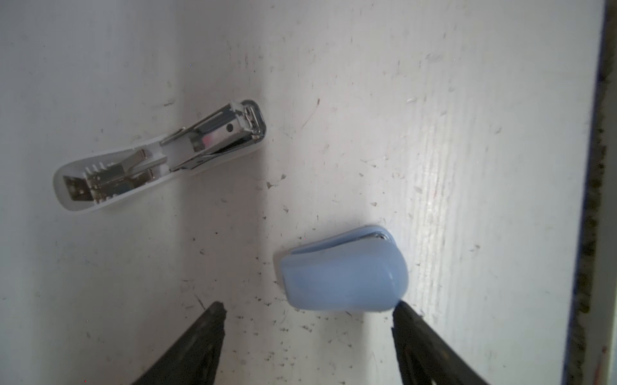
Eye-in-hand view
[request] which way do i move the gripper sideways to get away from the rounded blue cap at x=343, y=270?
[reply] left
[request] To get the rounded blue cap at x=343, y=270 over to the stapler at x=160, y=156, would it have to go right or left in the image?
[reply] left
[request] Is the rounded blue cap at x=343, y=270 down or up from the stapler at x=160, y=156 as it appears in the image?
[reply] down
